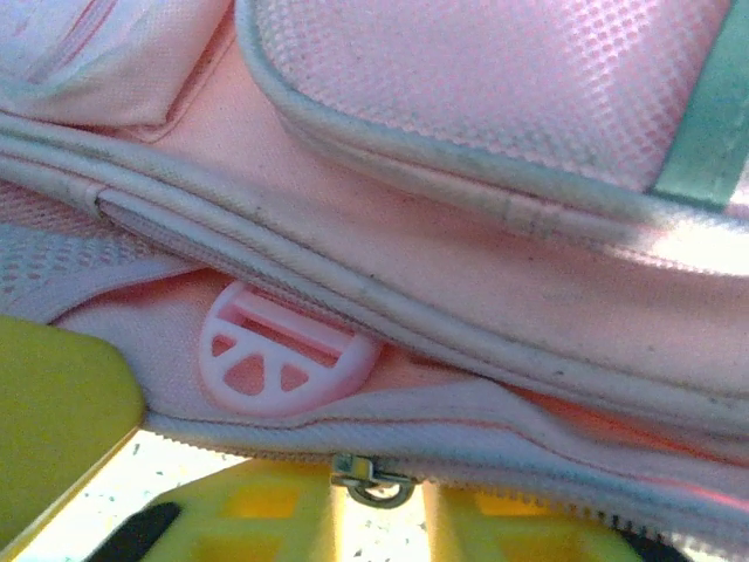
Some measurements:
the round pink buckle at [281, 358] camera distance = 0.075 m
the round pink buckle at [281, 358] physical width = 0.018 m
